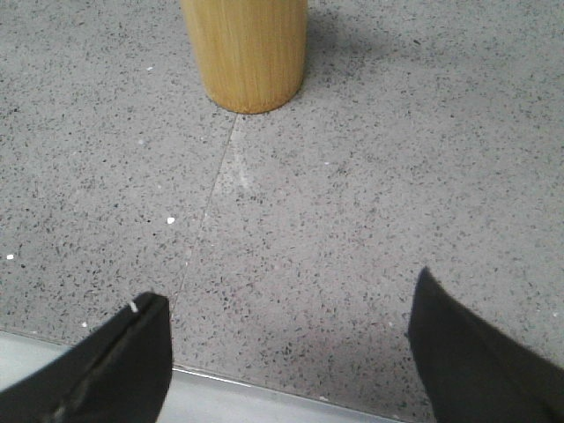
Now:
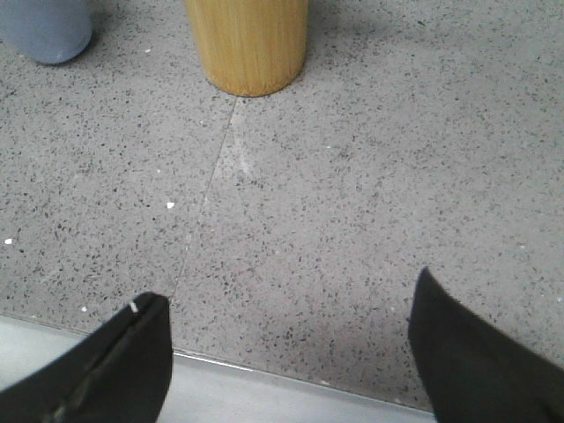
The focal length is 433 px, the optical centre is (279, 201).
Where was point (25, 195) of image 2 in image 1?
[27, 210]
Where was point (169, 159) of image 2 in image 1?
[170, 174]
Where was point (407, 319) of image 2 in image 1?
[405, 334]
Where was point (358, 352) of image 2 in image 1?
[356, 367]
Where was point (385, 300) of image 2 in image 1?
[383, 315]
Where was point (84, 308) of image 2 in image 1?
[84, 324]
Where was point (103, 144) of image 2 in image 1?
[105, 161]
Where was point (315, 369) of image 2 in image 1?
[313, 385]
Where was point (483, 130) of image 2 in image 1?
[478, 147]
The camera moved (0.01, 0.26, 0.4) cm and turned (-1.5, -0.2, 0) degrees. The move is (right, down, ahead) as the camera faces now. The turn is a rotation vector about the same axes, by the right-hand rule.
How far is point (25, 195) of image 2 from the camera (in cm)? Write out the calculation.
Same point in image 1: (27, 210)
Lens distortion: small
With the camera's turn undone = (27, 210) rotated by (1.5, 0.2, 0) degrees = (29, 199)
Shift in x = 29 − 25 = 4 px, too small to triangulate
Depth by eye ≈ 28.9 cm
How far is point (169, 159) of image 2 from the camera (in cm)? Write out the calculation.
Same point in image 1: (170, 174)
Lens distortion: small
With the camera's turn undone = (170, 174) rotated by (1.5, 0.2, 0) degrees = (171, 163)
Shift in y = 163 − 159 = 4 px, too small to triangulate
Depth by eye ≈ 29.7 cm
